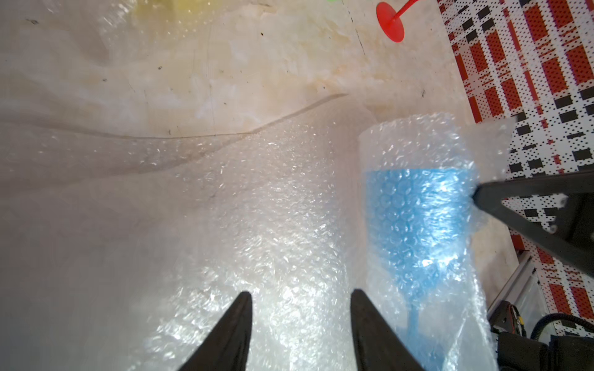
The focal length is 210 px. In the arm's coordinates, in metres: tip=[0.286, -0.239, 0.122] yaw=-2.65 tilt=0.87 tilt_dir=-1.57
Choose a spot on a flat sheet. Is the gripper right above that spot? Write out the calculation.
Flat sheet: at (272, 224)
Where the gripper would land: (242, 274)
Gap right in the picture ≈ 0.027 m
Gap up in the picture ≈ 0.041 m
Picture right, in the arm's axes = (cos(yaw), sin(yaw)) = (cos(-2.65), sin(-2.65)) = (-0.882, -0.472)
Picture up, in the arm's axes = (-sin(yaw), cos(yaw)) = (0.472, -0.882)
Move = gap right × picture right + gap up × picture up = 0.027 × (-0.882, -0.472) + 0.041 × (0.472, -0.882) = (-0.004, -0.049) m
Target = tip + move = (0.286, -0.239) + (-0.004, -0.049) = (0.282, -0.288) m
Length of the move = √((-0.004)² + (-0.049)²) = 0.049 m
Lined up (within 0.02 m)? 0.049 ≥ 0.02, so no
